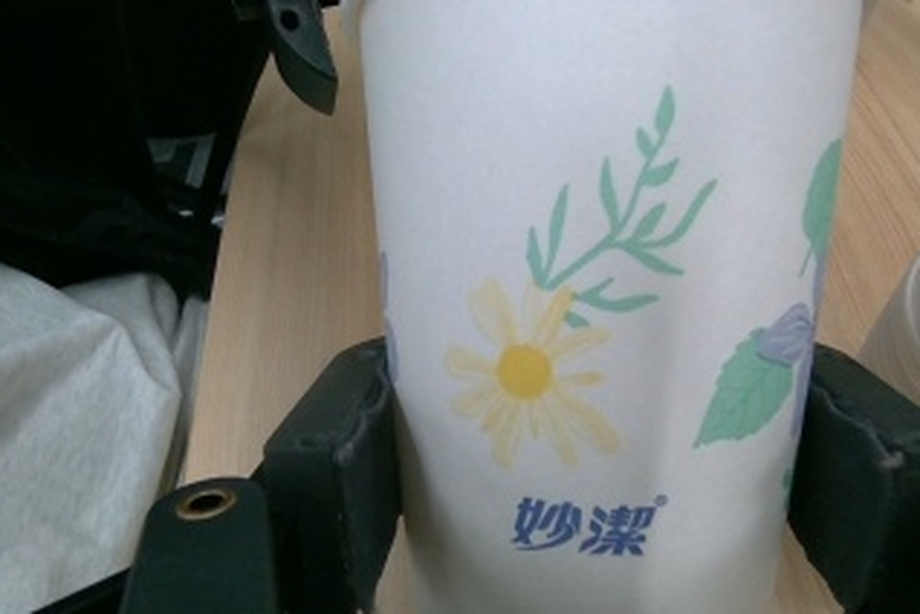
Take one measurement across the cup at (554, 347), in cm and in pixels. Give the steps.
Physical size ≈ 4.9 cm
Opposite edges: (389, 347), (811, 347)
Size in pixels = 811 - 389 = 422 px
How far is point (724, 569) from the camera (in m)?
0.075
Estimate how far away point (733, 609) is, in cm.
7.8
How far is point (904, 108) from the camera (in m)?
0.321
